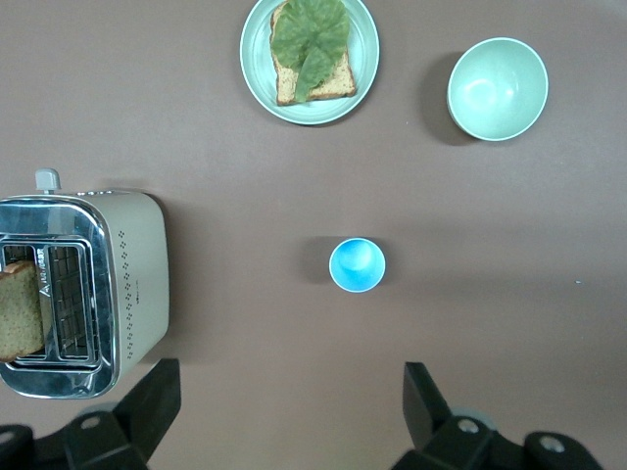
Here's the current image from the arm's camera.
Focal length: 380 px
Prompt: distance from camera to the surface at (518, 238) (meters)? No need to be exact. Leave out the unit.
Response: 0.60

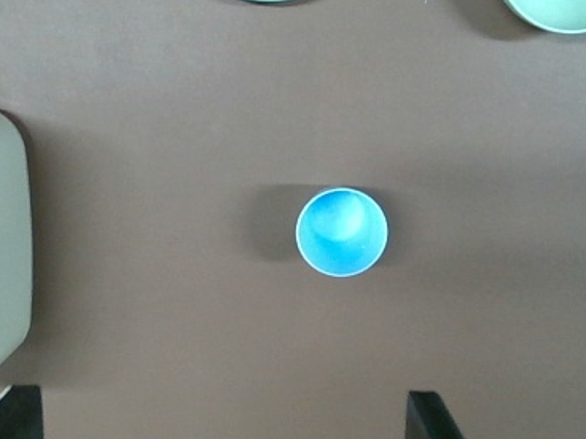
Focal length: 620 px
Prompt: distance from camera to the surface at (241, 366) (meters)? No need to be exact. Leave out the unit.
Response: 0.64

